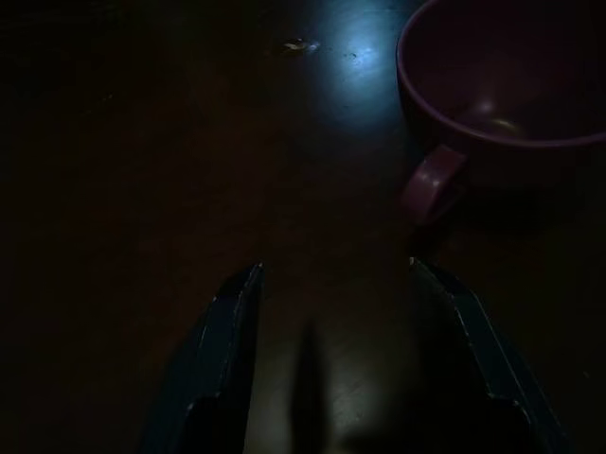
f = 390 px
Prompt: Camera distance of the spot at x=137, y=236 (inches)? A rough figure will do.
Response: 9 inches.

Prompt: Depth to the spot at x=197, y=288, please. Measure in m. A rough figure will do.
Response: 0.20 metres.

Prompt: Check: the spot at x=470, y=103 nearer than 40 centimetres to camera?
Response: Yes.

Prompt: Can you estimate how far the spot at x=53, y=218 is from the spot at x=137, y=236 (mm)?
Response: 58 millimetres.

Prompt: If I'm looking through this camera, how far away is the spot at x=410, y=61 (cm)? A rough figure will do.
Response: 17 centimetres.

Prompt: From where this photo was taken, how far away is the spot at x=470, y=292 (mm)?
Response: 88 millimetres.

